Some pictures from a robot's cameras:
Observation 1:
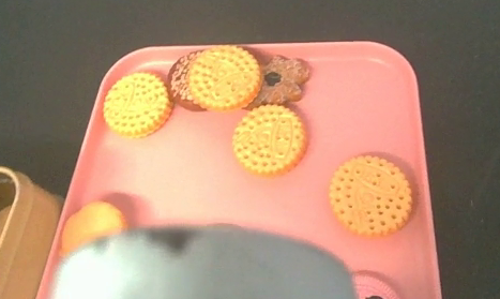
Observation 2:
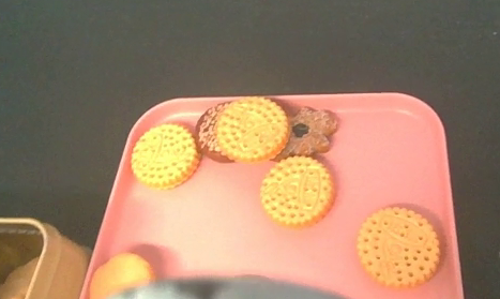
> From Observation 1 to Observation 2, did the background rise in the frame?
no
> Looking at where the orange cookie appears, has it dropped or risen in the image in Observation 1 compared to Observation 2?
risen
